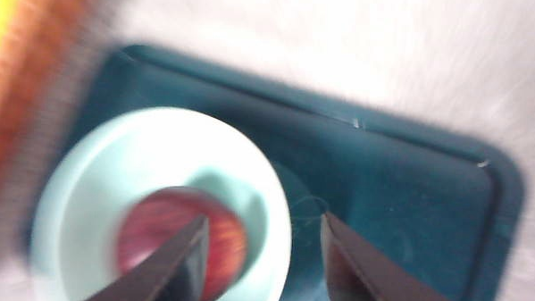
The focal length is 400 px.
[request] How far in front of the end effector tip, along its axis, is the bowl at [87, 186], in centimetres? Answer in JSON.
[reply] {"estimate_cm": 8.4}
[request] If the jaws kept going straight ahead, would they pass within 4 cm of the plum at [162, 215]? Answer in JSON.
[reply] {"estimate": false}
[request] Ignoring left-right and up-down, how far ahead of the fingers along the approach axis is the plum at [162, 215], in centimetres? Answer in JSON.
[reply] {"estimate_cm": 5.8}
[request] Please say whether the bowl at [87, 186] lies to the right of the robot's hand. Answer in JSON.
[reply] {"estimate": false}
